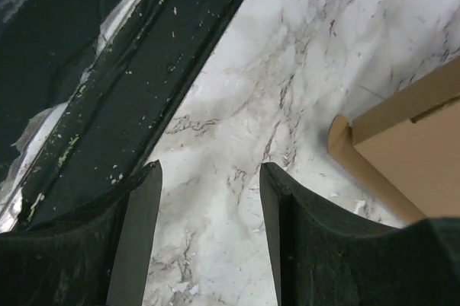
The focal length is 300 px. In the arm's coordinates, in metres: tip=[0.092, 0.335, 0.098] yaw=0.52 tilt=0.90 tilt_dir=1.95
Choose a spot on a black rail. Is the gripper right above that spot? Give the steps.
Black rail: at (169, 22)
Where the gripper would land: (194, 154)
Offset right in the image ≈ -0.018 m
Offset up in the image ≈ 0.103 m
Image right, in the arm's axes = (cos(yaw), sin(yaw)) = (cos(0.52), sin(0.52)) = (0.868, 0.497)
Image up, in the arm's axes = (-sin(yaw), cos(yaw)) = (-0.497, 0.868)
Move = offset right · image right + offset up · image up = -0.018 · (0.868, 0.497) + 0.103 · (-0.497, 0.868) = (-0.067, 0.080) m
Target = tip + move = (0.092, 0.335) + (-0.067, 0.080) = (0.025, 0.415) m
Distance to move = √((-0.067)² + 0.080²) = 0.104 m
Lined up (within 0.02 m)? 0.104 ≥ 0.02, so no
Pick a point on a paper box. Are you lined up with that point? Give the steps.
Paper box: at (413, 144)
Where the gripper would land: (194, 154)
Offset right in the image ≈ 0.138 m
Offset up in the image ≈ 0.008 m
Image right, in the arm's axes = (cos(yaw), sin(yaw)) = (cos(0.52), sin(0.52)) = (0.868, 0.497)
Image up, in the arm's axes = (-sin(yaw), cos(yaw)) = (-0.497, 0.868)
Move = offset right · image right + offset up · image up = 0.138 · (0.868, 0.497) + 0.008 · (-0.497, 0.868) = (0.116, 0.076) m
Target = tip + move = (0.092, 0.335) + (0.116, 0.076) = (0.208, 0.411) m
Distance to move = √(0.116² + 0.076²) = 0.139 m
Lined up (within 0.02 m)? 0.139 ≥ 0.02, so no
